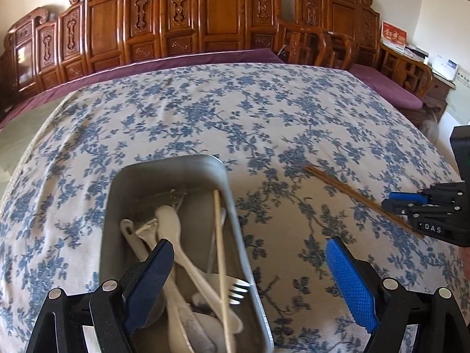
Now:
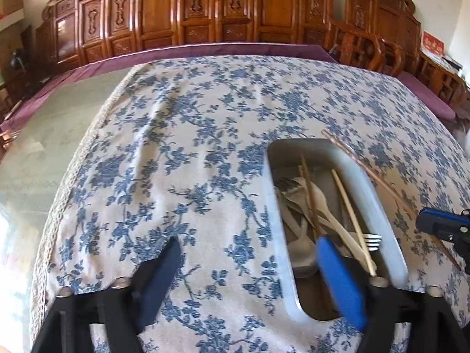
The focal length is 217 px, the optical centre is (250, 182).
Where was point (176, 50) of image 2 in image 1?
[121, 70]
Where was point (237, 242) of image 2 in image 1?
[95, 279]
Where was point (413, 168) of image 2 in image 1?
[348, 173]
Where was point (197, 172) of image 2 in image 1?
[78, 205]
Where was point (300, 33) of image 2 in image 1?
[247, 38]
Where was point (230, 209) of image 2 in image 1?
[95, 244]
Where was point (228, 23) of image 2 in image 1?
[173, 37]
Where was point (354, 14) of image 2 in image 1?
[304, 12]
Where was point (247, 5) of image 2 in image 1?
[191, 15]
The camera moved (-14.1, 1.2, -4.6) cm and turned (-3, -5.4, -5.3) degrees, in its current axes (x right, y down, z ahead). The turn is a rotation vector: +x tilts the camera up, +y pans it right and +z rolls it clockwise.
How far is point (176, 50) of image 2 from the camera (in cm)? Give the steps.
In image 1: (121, 70)
Lens distortion: too large to triangulate
Estimated depth ~ 96.5 cm
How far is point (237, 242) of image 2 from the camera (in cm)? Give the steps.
In image 1: (95, 279)
Lens distortion: too large to triangulate
Estimated depth ~ 23.5 cm
